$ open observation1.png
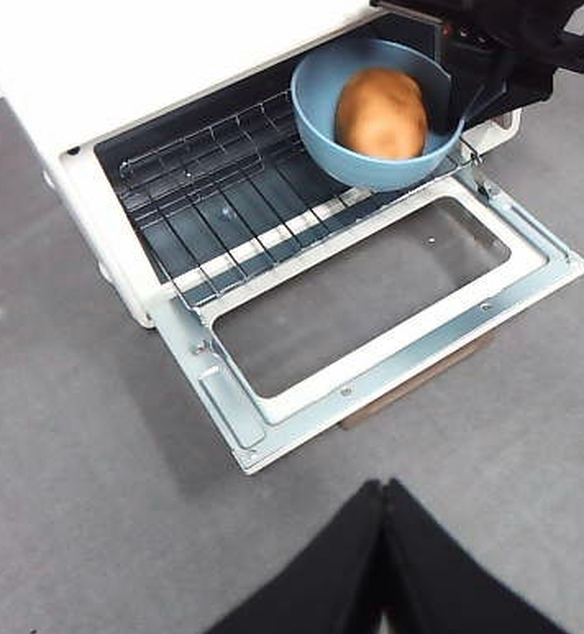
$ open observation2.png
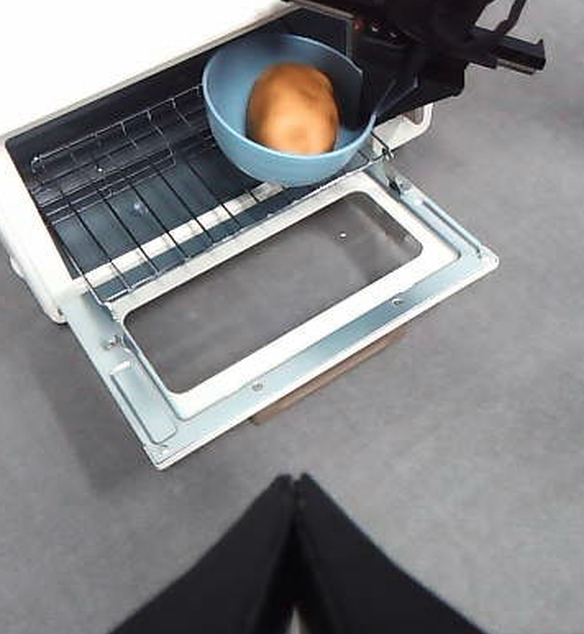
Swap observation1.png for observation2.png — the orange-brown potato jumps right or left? left
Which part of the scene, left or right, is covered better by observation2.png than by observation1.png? right
